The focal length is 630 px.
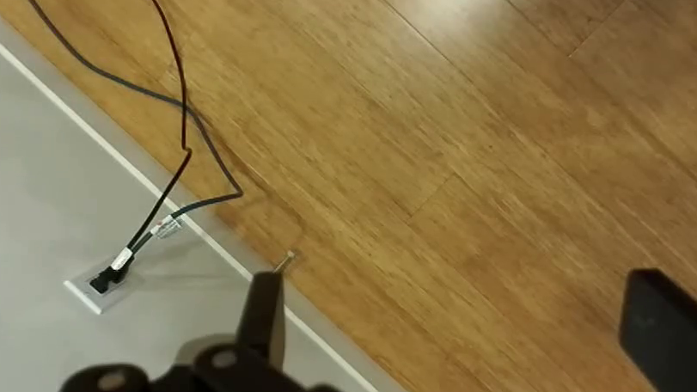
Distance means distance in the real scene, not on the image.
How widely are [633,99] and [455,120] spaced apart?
0.301 metres

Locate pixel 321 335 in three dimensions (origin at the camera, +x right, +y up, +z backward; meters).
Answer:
(-0.055, -0.284, -1.266)

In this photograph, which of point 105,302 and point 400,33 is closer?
point 105,302

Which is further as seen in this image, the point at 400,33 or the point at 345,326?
the point at 345,326

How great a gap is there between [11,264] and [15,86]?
1.531ft

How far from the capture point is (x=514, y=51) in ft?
3.669

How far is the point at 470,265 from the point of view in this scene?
4.012 ft

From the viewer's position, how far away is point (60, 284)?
886mm

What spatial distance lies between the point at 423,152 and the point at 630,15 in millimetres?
412

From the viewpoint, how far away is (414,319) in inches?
50.15

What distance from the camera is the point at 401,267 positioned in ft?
4.115

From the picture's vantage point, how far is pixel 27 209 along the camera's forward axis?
957mm

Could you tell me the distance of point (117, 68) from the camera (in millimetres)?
1283

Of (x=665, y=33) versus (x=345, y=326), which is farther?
(x=345, y=326)

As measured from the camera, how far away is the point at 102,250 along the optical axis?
3.273ft

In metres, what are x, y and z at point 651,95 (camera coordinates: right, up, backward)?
(0.515, 0.169, -1.091)

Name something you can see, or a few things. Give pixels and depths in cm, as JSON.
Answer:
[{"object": "floor", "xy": [468, 167], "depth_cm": 118.1}]

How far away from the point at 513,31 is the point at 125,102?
30.39 inches
